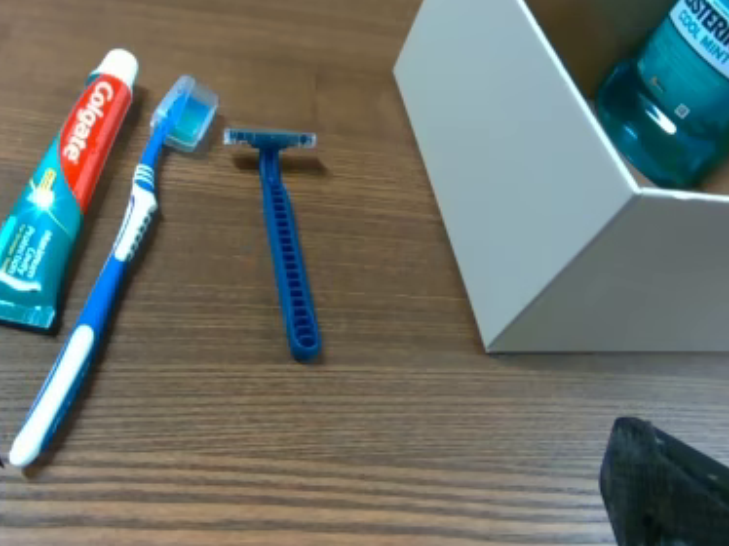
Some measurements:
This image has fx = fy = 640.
Which side of the frame should the arm head for if it wants to avoid the toothpaste tube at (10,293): left or right? right
Of the two upright gridlines in a rule-of-thirds overlay, which one, left or right, is more distant from the toothpaste tube? right
